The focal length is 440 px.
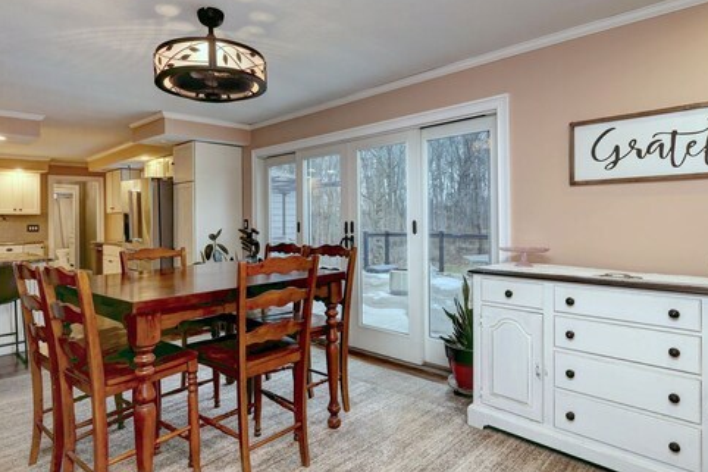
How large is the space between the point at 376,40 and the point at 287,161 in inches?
91.5

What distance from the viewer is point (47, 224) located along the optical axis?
24.3ft

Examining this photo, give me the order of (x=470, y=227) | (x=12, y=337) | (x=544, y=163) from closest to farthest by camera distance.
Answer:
1. (x=544, y=163)
2. (x=470, y=227)
3. (x=12, y=337)

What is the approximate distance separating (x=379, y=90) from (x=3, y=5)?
2616 mm

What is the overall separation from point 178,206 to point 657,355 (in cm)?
485

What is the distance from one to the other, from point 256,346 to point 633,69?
8.59 feet

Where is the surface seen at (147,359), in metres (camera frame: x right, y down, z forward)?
(-0.86, 0.51, 1.81)

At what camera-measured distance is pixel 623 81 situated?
8.24ft

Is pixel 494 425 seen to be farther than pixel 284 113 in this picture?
No

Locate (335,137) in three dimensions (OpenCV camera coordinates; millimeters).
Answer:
(-181, -967, 4223)

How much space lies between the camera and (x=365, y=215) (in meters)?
4.09

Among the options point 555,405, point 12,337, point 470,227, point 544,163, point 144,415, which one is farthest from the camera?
point 12,337

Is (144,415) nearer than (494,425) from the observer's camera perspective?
Yes

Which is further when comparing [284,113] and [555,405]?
[284,113]

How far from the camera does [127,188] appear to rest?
6289 mm

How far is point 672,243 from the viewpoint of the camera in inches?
93.7

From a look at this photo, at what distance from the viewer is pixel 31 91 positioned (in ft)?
12.3

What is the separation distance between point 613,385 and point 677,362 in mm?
306

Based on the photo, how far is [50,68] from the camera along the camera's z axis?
3.19 m

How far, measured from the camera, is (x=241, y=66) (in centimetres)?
204

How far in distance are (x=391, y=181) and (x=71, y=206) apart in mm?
7333

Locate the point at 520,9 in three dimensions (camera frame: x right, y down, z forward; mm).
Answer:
(941, -1280, 2424)

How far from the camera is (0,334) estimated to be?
4.15 m
